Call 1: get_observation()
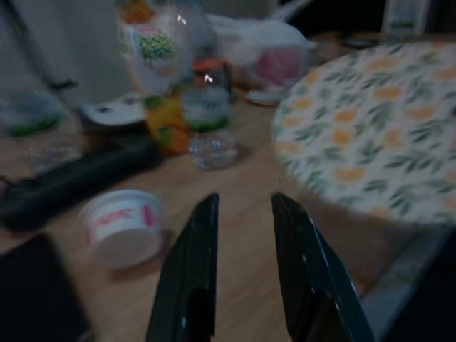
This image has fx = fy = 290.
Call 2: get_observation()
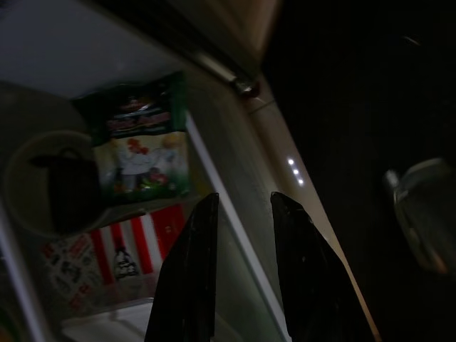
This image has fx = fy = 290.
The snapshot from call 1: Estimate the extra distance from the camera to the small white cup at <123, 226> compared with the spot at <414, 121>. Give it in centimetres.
About 3.7 centimeters.
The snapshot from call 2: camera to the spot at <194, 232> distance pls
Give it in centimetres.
About 8.3 centimeters.
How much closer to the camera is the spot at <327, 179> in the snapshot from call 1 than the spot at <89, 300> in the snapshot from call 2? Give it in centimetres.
15.5 centimeters.
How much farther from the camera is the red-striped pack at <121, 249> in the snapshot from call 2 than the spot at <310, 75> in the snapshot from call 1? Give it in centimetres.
12.3 centimeters.
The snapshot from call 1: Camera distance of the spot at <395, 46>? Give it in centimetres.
About 23.3 centimeters.
